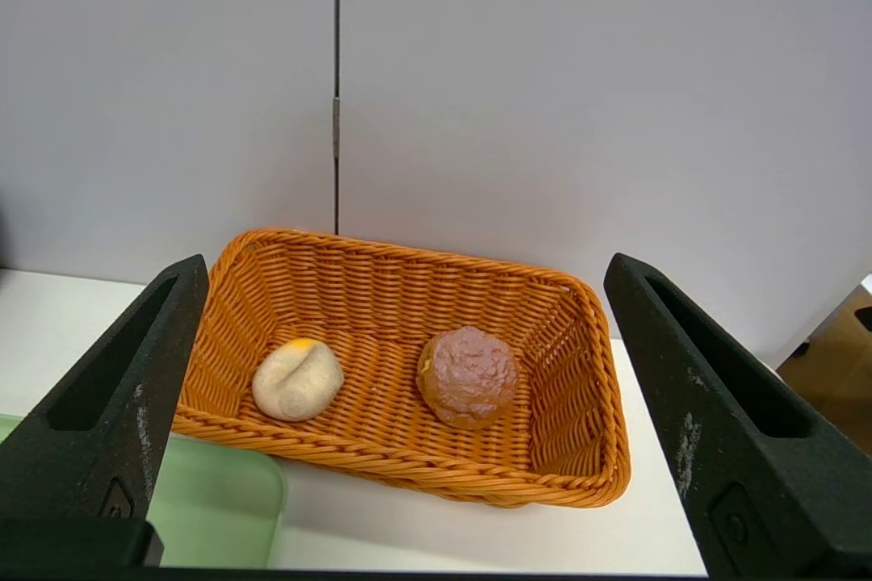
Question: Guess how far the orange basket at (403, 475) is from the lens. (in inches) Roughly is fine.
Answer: 12 in.

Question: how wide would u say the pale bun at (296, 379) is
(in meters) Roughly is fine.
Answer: 0.07 m.

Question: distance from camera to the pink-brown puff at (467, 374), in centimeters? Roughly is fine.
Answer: 37 cm.

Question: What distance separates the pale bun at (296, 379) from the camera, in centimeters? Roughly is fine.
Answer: 38 cm.

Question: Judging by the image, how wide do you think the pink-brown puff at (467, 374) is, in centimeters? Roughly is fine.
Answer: 7 cm.

